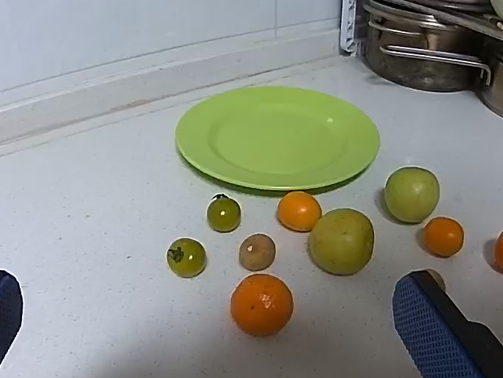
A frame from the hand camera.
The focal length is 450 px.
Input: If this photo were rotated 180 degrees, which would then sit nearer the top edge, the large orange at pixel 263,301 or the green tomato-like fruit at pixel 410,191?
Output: The large orange
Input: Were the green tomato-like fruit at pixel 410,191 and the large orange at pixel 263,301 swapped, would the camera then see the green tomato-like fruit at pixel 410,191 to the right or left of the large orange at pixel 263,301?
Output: Left
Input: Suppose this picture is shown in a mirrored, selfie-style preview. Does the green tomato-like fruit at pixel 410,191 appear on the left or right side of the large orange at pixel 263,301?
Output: Left
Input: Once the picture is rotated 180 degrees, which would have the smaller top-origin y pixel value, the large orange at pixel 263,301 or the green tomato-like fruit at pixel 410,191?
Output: The large orange
